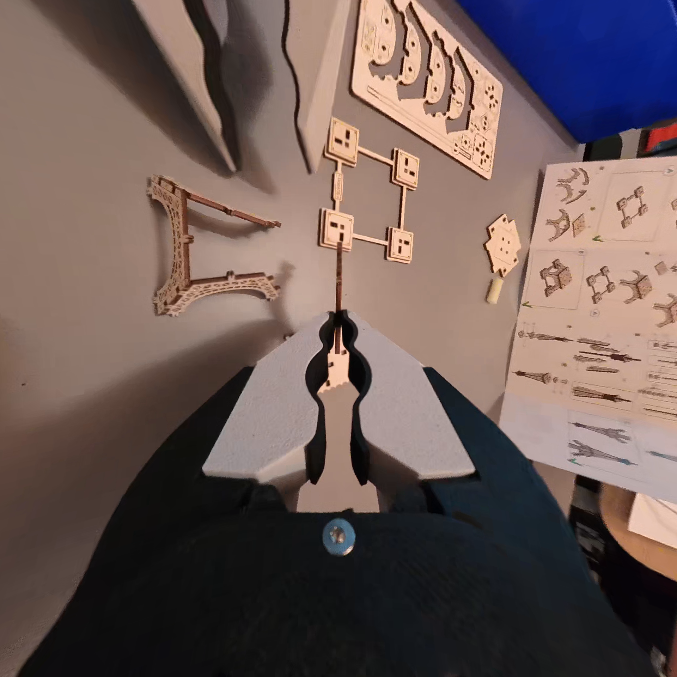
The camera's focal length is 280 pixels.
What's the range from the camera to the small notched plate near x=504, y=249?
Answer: 29.9 centimeters
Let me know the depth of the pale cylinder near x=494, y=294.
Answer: 29.1 centimeters
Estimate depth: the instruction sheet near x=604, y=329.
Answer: 29.2 centimeters
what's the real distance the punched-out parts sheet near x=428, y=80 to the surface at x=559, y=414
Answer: 33.1 centimeters
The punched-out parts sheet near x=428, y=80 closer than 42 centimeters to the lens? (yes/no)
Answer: yes
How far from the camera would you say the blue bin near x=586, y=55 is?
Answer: 25.6 centimeters
